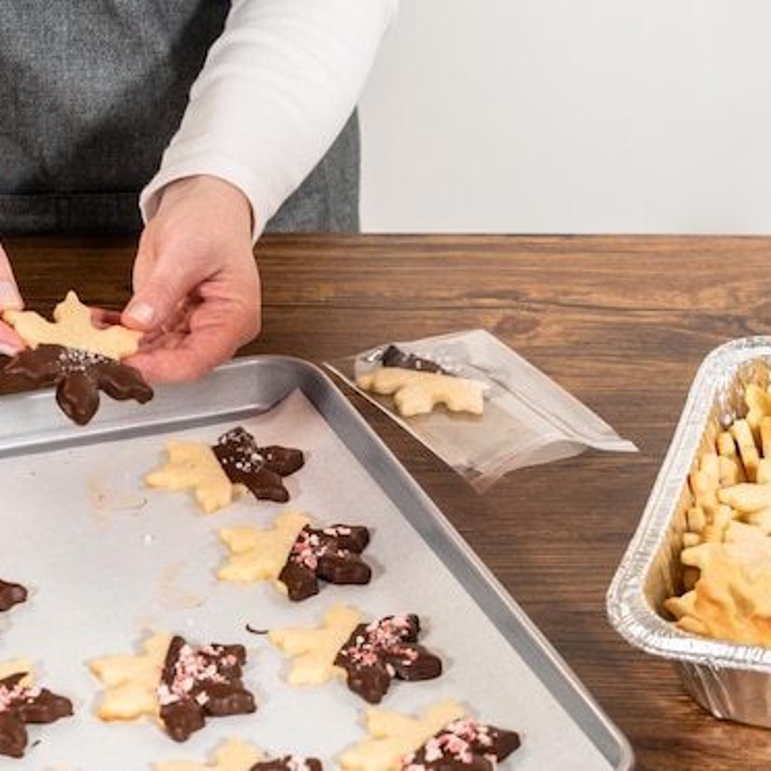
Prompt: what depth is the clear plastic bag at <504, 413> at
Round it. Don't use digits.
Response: one hundred nineteen centimetres

